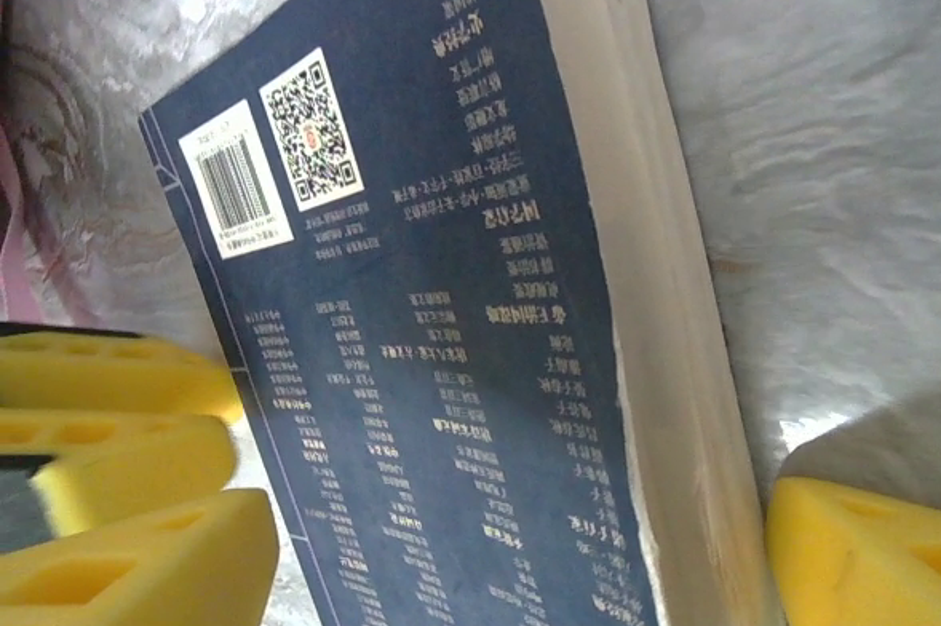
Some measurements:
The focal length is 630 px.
- the blue cover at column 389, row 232 from gripper fingertips (millimetres): 53
